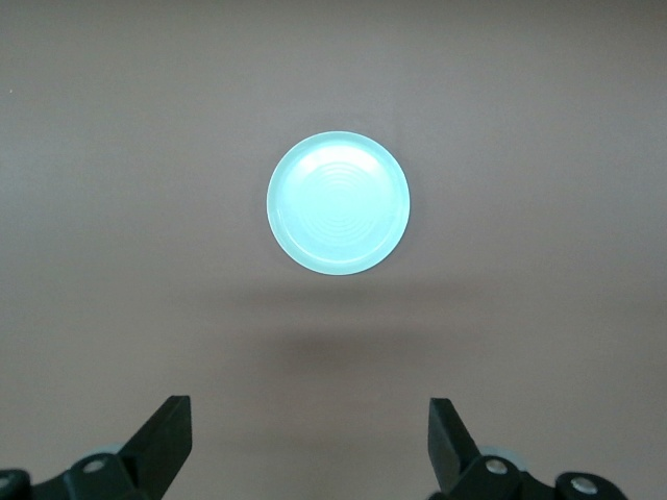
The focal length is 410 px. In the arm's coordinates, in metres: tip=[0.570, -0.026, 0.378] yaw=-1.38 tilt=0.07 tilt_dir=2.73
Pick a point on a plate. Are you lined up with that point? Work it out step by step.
Plate: pixel (339, 195)
Going straight down, the gripper lands at: (340, 259)
Gap right in the picture ≈ -0.001 m
Gap up in the picture ≈ 0.085 m
Picture right, in the arm's axes = (cos(yaw), sin(yaw)) = (cos(-1.38), sin(-1.38)) = (0.190, -0.982)
Picture up, in the arm's axes = (-sin(yaw), cos(yaw)) = (0.982, 0.190)
Move = gap right × picture right + gap up × picture up = -0.001 × (0.190, -0.982) + 0.085 × (0.982, 0.190) = (0.083, 0.017) m
New position = tip + move = (0.570, -0.026) + (0.083, 0.017) = (0.653, -0.009) m
Length of the move = √(0.083² + 0.017²) = 0.085 m
Lined up (within 0.02 m)? 0.085 ≥ 0.02, so no
